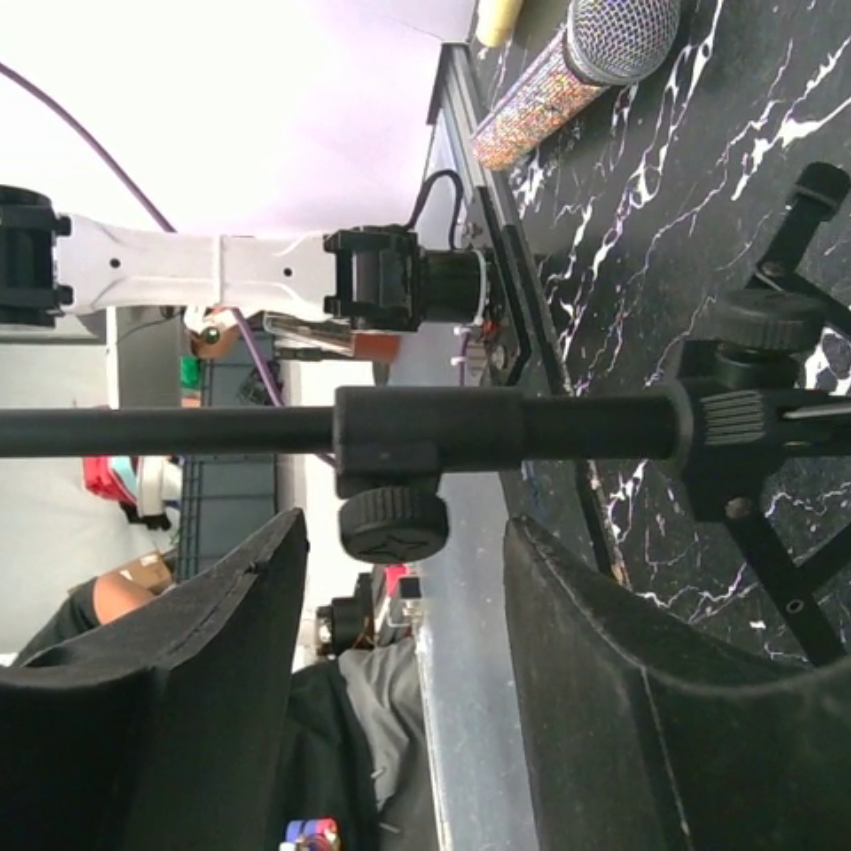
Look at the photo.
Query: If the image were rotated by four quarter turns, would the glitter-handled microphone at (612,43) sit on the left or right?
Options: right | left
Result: right
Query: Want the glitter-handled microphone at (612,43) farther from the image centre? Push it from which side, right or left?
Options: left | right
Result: left
